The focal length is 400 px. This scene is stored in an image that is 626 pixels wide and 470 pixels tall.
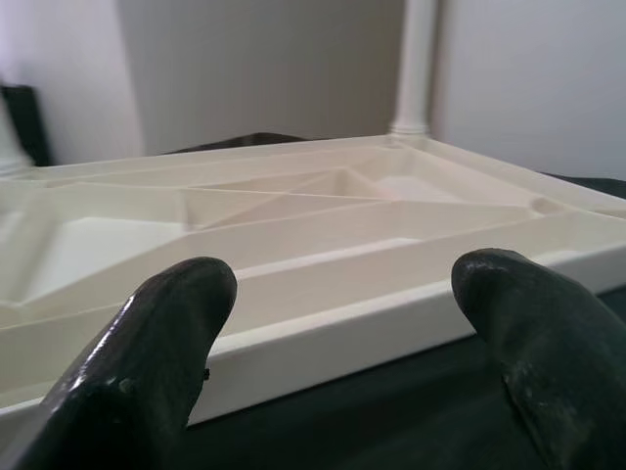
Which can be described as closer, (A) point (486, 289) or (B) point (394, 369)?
(A) point (486, 289)

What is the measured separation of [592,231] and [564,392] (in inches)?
7.59

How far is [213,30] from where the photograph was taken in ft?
2.81

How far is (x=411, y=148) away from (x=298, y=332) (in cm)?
33.5

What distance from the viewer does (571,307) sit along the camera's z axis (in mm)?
67

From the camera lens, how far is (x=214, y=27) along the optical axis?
0.85 meters

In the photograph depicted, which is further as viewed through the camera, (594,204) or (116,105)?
(116,105)

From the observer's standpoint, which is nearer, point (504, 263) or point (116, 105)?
point (504, 263)

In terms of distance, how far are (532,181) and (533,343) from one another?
249mm

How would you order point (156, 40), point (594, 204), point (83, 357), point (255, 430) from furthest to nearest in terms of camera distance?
point (156, 40), point (594, 204), point (255, 430), point (83, 357)

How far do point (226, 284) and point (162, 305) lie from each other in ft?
0.09

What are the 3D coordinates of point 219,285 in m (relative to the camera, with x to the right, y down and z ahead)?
(-0.023, 0.013, 0.095)

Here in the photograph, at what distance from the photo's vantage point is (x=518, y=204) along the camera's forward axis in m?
0.29

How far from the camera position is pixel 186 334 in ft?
0.25

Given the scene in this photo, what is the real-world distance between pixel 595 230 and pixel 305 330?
179 millimetres

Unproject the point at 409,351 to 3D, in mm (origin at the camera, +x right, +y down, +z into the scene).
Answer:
(40, 50, 163)

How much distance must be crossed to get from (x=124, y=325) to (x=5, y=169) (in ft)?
1.11

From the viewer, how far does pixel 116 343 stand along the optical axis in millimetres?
63

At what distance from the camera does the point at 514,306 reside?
0.08 m

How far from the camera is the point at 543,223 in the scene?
0.738ft

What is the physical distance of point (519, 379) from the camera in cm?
7.5

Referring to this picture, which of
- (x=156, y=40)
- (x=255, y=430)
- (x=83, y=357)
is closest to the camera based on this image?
(x=83, y=357)

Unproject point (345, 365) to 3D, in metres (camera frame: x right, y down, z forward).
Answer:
(0.013, 0.053, 0.155)
